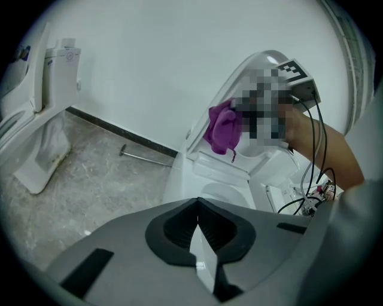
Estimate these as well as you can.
Q: Length of the straight line joining the metal rod @ [144, 158] and the cloth @ [222, 129]? Use a full sentence.
A: distance from the metal rod @ [144, 158] to the cloth @ [222, 129] is roughly 76.6 centimeters
Q: Estimate depth: the metal rod @ [144, 158]. Use a full sentence.
A: Judging by eye, the metal rod @ [144, 158] is 76.7 centimeters from the camera.
Q: Can you estimate how far the bowl @ [224, 194] is from the surface at [118, 91]? Use a full sentence.
A: The direct distance between the surface at [118, 91] and the bowl @ [224, 194] works out to 101.5 centimeters.
